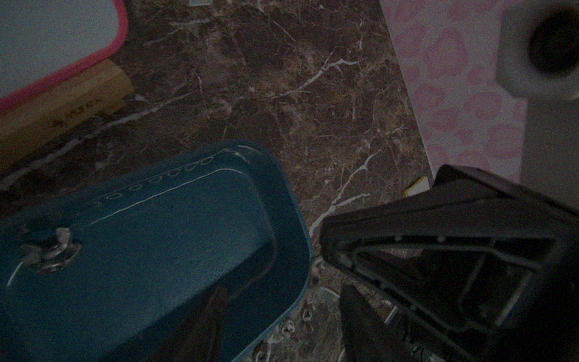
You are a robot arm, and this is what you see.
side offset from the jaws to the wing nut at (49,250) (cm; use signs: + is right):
-18.2
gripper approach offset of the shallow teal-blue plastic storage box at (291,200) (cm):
11.4
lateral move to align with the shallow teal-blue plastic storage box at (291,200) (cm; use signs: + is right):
0.9
